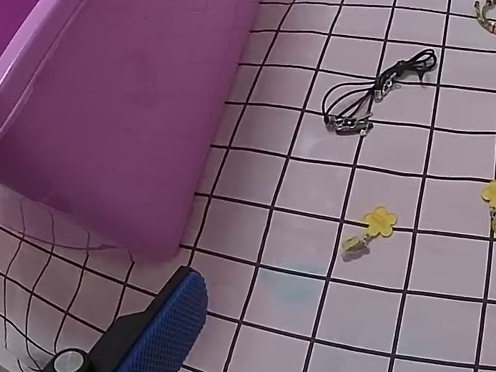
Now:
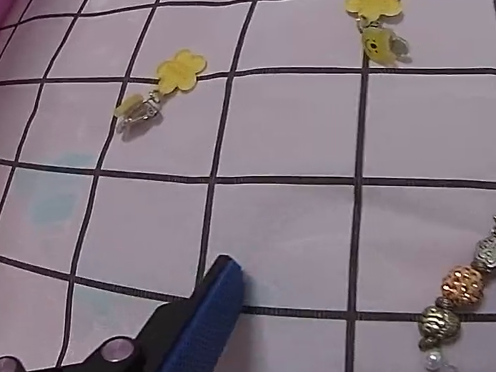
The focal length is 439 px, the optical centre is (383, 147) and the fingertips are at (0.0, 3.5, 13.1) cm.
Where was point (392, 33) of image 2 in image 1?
out of view
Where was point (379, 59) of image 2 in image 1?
out of view
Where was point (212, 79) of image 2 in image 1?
[402, 231]
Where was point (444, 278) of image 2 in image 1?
out of view
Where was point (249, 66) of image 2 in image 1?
[426, 227]
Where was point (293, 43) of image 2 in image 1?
[451, 216]
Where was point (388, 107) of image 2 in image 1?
out of view
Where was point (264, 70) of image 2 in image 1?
[435, 232]
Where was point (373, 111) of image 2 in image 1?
[495, 264]
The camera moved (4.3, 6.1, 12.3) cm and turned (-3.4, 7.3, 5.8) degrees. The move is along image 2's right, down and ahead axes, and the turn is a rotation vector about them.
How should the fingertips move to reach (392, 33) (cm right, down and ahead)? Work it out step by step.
Same point in image 1: out of view, so can't triangulate
Estimated depth ~ 14.5 cm
Right of the camera = (x - centre x) * depth / focal length = (392 - 383) * 14.5 / 439 = 0.3 cm
Down from the camera = (y - centre y) * depth / focal length = (33 - 147) * 14.5 / 439 = -3.8 cm
From the fingertips = (right, down, depth) - fingertips = (0.3, -3.8, 14.5) - (0.0, 3.5, 13.1) = (0.3, -7.3, 1.4) cm
Between the fingers? no
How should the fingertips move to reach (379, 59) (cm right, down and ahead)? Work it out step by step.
Same point in image 1: out of view, so can't triangulate
Estimated depth ~ 14.6 cm
Right of the camera = (x - centre x) * depth / focal length = (379 - 383) * 14.6 / 439 = -0.1 cm
Down from the camera = (y - centre y) * depth / focal length = (59 - 147) * 14.6 / 439 = -2.9 cm
From the fingertips = (right, down, depth) - fingertips = (-0.1, -2.9, 14.6) - (0.0, 3.5, 13.1) = (-0.1, -6.4, 1.5) cm
Between the fingers? no
